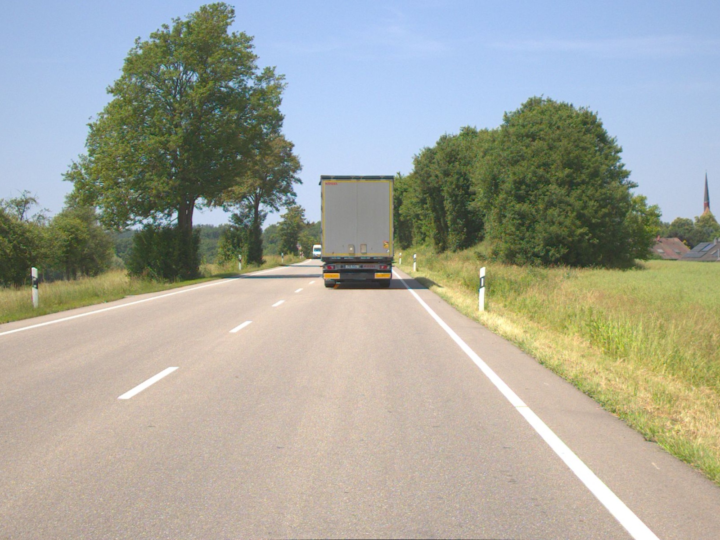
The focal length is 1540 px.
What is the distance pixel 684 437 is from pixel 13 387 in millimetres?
7842

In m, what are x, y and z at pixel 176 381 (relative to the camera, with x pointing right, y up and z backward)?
(-2.06, -1.24, -17.33)

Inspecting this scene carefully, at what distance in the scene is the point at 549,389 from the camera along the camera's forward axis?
16.5m

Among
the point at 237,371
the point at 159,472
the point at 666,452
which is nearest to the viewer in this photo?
the point at 159,472

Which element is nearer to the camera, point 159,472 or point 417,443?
point 159,472

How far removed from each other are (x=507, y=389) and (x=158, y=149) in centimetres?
5840

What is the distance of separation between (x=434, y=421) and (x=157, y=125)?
63890 millimetres

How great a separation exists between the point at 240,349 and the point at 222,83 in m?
51.7

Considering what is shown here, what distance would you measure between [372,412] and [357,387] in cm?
246

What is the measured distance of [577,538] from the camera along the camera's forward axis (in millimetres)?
8090

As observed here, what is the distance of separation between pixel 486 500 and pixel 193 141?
64.9m

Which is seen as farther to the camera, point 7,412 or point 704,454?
point 7,412

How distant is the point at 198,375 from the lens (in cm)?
1797

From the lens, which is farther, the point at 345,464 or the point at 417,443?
the point at 417,443

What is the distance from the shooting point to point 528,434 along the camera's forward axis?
12597mm

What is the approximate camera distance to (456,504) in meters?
9.17

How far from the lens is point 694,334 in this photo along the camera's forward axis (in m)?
23.9

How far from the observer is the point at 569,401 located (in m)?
15.3

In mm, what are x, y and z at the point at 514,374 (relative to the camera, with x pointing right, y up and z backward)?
(1844, -1236, -18399)

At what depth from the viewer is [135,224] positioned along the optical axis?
255 feet

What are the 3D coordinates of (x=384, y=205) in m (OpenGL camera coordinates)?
(0.85, 2.21, -53.21)

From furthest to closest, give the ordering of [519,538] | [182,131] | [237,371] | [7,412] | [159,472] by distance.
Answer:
[182,131] > [237,371] > [7,412] > [159,472] > [519,538]

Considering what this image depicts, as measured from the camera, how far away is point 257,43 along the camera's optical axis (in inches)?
3111
